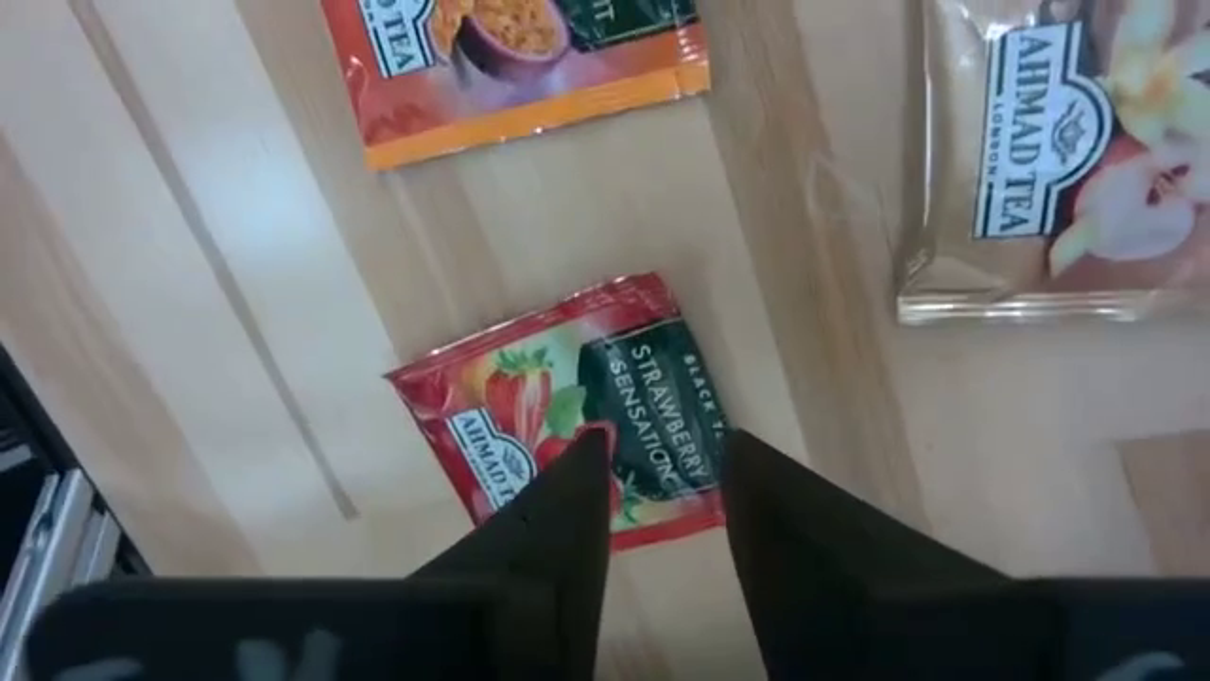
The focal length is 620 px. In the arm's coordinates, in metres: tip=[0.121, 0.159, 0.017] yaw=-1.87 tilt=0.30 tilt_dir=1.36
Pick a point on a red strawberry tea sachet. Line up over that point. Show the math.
Red strawberry tea sachet: at (590, 366)
Spot straight below the gripper: (693, 381)
Gap right in the picture ≈ -0.023 m
Gap up in the picture ≈ 0.001 m
Picture right, in the arm's axes = (cos(yaw), sin(yaw)) = (cos(-1.87), sin(-1.87)) = (-0.295, -0.956)
Picture up, in the arm's axes = (-sin(yaw), cos(yaw)) = (0.956, -0.295)
Move = gap right × picture right + gap up × picture up = -0.023 × (-0.295, -0.956) + 0.001 × (0.956, -0.295) = (0.008, 0.022) m
Goal = tip + move = (0.121, 0.159) + (0.008, 0.022) = (0.129, 0.181) m
Distance to move = √(0.008² + 0.022²) = 0.023 m
Lined up before moving (within 0.02 m)? 0.023 ≥ 0.02, so no
